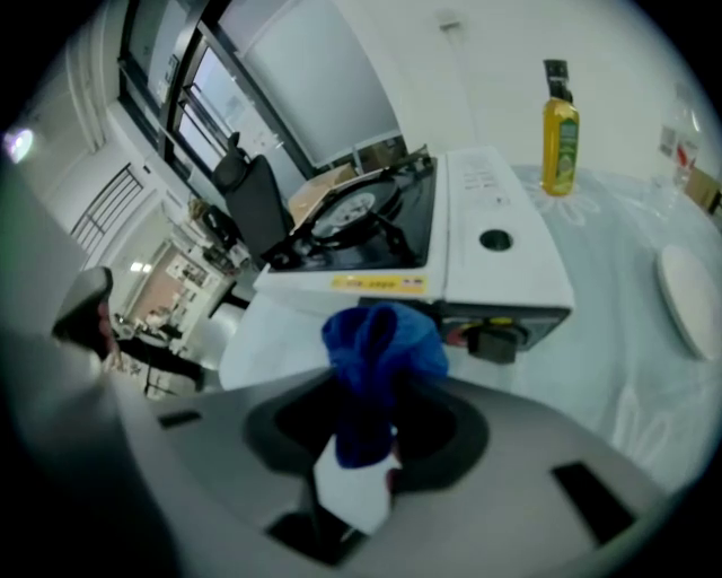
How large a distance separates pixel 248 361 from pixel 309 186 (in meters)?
1.251

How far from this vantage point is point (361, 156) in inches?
52.39

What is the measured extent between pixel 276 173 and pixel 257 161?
1407 mm

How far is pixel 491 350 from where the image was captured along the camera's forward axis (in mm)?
87

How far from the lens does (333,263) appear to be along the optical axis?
0.518ft

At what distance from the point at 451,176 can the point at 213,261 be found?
4.234m

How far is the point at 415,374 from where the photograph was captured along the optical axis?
0.261ft

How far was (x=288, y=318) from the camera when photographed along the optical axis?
266 mm

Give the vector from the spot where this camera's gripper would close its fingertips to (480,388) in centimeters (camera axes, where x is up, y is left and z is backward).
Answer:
(0.8, -5.5, 4.9)

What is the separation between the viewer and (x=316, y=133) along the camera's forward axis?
107.3cm

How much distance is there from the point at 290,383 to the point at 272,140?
190.6 cm

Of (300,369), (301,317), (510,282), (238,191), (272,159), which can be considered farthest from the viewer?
(272,159)

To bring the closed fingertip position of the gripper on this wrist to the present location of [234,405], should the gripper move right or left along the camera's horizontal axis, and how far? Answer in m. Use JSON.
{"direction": "left", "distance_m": 0.039}

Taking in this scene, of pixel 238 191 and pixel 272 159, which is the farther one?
pixel 272 159

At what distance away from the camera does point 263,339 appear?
0.872 feet

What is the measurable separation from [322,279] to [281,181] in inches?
79.09

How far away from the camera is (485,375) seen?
11.4 cm

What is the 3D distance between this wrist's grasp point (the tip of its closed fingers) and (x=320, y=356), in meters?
0.109

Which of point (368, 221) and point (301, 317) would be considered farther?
point (301, 317)

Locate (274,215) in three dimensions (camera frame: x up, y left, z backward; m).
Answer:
(0.244, 0.327, -0.544)

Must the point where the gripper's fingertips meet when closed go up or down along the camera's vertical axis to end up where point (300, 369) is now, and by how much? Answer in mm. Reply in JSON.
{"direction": "down", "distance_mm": 58}

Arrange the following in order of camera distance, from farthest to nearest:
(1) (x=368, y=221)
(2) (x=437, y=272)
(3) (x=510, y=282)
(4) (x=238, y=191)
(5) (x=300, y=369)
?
(4) (x=238, y=191) → (5) (x=300, y=369) → (1) (x=368, y=221) → (2) (x=437, y=272) → (3) (x=510, y=282)

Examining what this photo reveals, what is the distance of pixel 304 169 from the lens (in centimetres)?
129.6

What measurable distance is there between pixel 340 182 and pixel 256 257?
665mm

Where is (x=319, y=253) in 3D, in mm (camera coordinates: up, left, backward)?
(33, 51, -185)

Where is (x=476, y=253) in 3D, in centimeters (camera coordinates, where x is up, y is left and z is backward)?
(1.8, -6.8, -9.4)

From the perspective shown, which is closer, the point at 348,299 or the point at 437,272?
the point at 437,272
